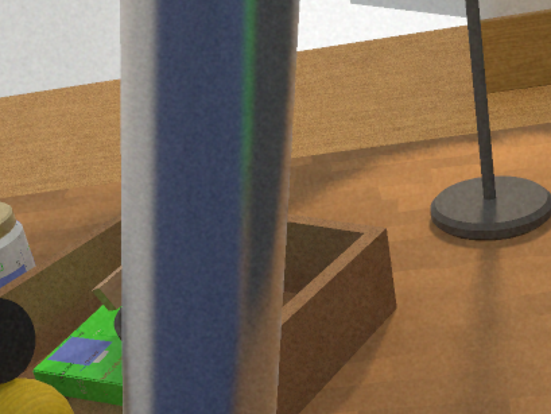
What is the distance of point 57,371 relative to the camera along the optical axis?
664 millimetres

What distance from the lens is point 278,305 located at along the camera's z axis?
0.270m

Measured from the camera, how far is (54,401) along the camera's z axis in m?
0.559

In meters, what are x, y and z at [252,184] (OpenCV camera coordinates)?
(-0.007, -0.007, 0.246)

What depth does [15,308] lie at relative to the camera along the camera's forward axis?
56.4 centimetres

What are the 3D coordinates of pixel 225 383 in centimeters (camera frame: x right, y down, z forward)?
(-1.5, 5.4, 26.0)

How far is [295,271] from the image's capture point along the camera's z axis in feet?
2.427

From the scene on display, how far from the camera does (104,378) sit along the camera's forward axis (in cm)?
64.4

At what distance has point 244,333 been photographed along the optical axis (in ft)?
0.848

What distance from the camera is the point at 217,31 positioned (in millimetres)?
230

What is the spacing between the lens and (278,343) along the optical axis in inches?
10.86
